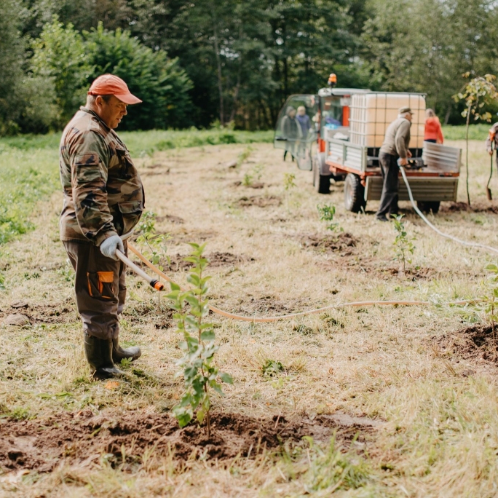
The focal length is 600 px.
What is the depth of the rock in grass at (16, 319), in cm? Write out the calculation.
Edge pixels: (4, 319), (29, 319)
Physical span ≈ 22.3 cm
Span in pixels = 29 - 4 = 25 px
Depth = focal length × physical span / span in pixels = 600 × 22.3 / 25 = 535.2 cm
